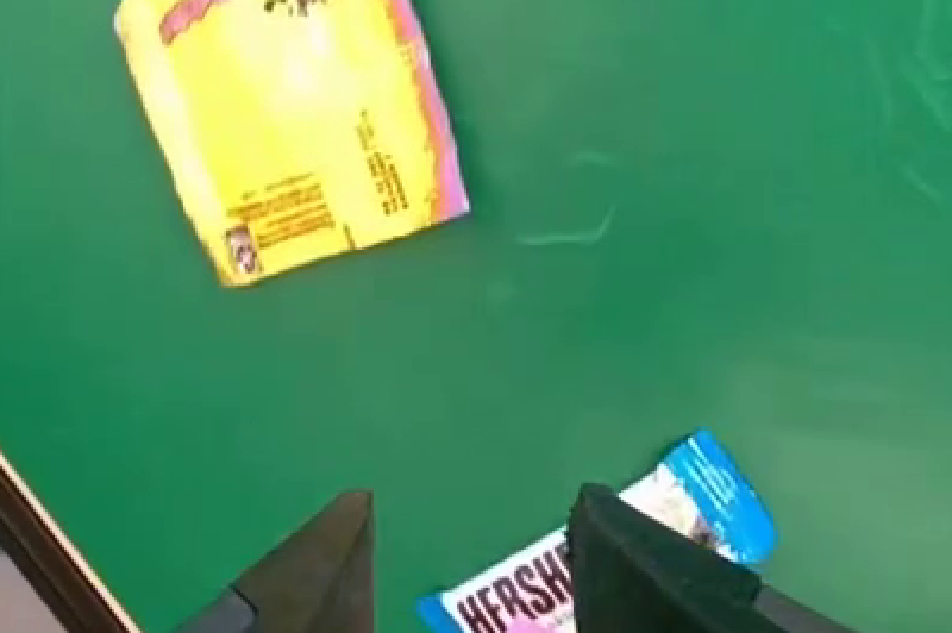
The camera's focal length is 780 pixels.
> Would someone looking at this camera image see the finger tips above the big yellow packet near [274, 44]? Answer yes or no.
no
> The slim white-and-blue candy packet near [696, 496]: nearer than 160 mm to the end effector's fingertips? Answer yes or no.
yes
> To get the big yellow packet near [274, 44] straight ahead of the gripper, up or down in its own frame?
up
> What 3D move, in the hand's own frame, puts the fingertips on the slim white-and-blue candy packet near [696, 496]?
60 mm to the right, 34 mm down, 70 mm forward
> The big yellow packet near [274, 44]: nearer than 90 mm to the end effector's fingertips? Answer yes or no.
no
